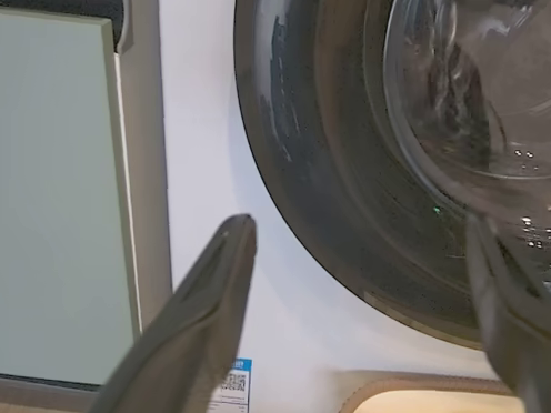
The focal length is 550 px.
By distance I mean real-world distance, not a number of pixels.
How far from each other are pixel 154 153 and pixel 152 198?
39 mm

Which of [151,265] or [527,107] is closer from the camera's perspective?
[527,107]

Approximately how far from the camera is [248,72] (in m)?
0.328

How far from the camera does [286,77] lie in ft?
1.088

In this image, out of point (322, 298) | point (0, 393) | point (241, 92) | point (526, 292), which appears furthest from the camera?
point (0, 393)

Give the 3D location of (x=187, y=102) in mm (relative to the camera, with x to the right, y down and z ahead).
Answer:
(-59, -71, 381)

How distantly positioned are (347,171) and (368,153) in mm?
20

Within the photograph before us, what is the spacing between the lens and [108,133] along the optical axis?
40.8cm

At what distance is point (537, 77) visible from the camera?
357 millimetres

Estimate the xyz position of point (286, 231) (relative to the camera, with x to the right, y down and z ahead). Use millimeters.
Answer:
(9, 19, 435)

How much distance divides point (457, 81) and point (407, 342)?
0.809ft

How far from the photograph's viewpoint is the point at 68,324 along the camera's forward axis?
1.773ft

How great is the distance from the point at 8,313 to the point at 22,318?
0.013 metres

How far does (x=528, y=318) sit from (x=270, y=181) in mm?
304

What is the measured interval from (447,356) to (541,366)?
0.464 metres

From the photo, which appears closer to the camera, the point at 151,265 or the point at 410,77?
the point at 410,77

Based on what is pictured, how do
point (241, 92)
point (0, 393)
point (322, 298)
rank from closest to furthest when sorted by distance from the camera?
point (241, 92), point (322, 298), point (0, 393)

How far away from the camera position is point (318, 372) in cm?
53.6

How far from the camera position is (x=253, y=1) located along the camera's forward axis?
0.990ft

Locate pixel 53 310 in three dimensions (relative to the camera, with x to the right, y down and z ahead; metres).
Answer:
(-0.194, 0.091, 0.531)

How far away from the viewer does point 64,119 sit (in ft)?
1.331

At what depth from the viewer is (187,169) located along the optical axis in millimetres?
414

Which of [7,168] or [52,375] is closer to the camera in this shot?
[7,168]
